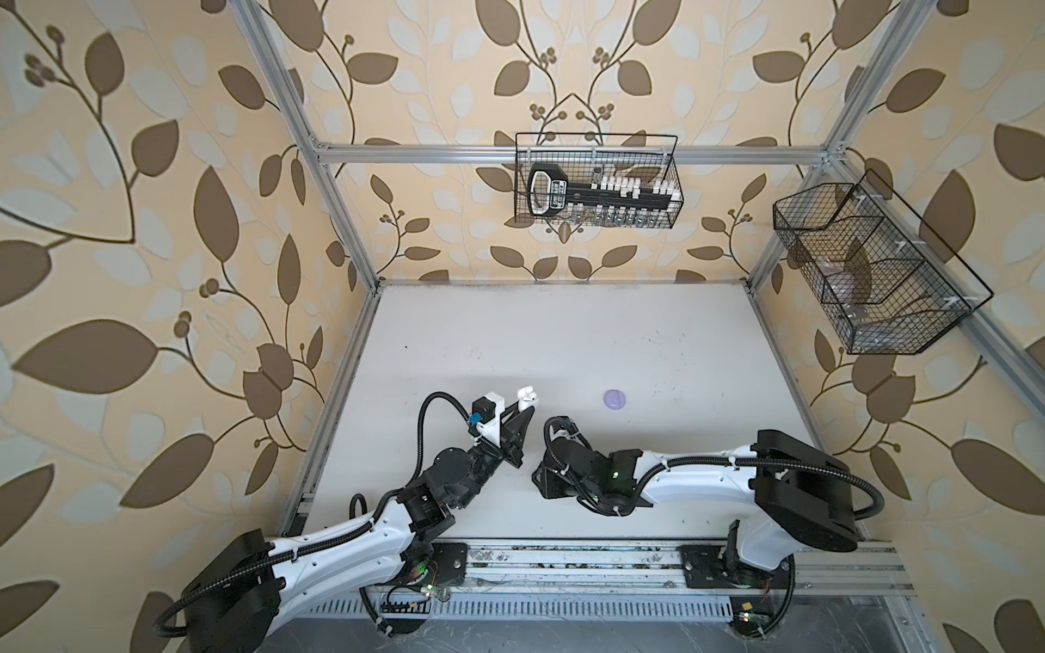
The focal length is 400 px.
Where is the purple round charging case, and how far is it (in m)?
(615, 399), 0.964 m
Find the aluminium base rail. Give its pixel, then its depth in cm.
(492, 568), 76.3 cm
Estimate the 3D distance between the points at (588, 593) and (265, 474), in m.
0.676
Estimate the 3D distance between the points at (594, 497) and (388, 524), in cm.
30.8
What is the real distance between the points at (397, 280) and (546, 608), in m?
0.966
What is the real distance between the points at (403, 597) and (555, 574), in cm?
28.6
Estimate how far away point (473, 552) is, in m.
0.772
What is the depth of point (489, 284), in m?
1.225
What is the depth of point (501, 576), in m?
0.746
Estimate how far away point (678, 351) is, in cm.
106.9
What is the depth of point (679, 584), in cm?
74.1
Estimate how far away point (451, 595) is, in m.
0.724
